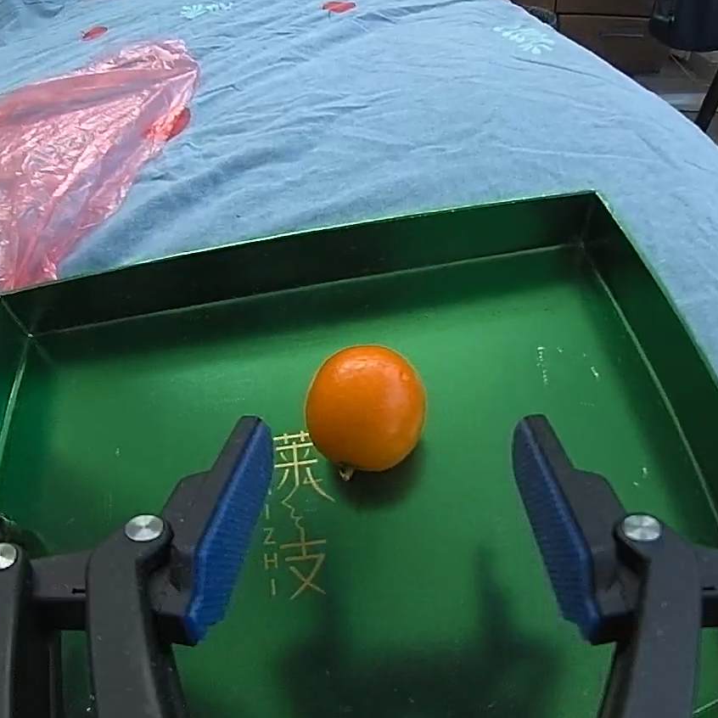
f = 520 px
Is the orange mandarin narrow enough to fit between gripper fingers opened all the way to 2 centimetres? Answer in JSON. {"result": false}
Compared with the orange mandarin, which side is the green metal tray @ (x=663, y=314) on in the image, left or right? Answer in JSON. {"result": "right"}
